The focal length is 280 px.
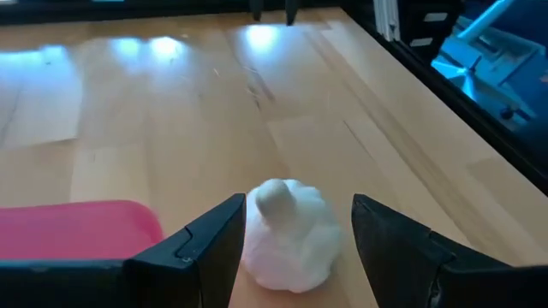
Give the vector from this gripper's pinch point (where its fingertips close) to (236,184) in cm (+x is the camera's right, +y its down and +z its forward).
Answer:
(-3.7, 0.0, 7.9)

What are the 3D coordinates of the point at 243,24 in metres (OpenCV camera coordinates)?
(-0.040, -0.162, 0.337)

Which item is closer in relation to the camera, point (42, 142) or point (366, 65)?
point (42, 142)

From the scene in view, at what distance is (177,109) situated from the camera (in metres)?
0.23

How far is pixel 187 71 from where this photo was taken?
0.27 meters

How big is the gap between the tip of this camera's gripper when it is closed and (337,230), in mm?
46

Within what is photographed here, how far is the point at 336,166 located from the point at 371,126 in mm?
60

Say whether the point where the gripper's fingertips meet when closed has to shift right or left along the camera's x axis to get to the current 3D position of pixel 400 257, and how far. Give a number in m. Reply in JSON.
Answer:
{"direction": "right", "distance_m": 0.023}

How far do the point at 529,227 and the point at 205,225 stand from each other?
0.23 m

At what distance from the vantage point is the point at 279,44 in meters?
0.31

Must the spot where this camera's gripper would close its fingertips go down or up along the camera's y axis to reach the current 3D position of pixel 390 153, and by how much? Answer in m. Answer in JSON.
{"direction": "up", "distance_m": 0.022}

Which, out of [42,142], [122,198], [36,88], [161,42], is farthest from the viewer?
[161,42]

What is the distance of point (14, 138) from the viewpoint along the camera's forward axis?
0.20 m

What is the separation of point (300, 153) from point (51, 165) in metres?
0.17

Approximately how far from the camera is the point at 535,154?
0.23 metres

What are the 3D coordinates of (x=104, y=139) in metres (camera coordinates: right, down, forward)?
(-0.126, -0.013, 0.203)

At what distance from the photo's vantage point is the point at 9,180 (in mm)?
174

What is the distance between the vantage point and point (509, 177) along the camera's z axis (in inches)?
8.52

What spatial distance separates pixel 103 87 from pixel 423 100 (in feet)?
0.98

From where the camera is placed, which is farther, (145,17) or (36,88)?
(145,17)

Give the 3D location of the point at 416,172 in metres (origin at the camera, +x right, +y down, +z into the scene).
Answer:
(0.107, 0.012, 0.211)

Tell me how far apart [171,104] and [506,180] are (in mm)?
275

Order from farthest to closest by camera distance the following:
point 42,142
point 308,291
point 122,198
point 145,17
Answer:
point 145,17 → point 42,142 → point 122,198 → point 308,291

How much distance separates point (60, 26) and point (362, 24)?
14.04 inches

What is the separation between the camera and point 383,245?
3.21 inches

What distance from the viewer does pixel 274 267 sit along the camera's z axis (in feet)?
0.44

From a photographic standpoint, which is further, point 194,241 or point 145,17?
point 145,17
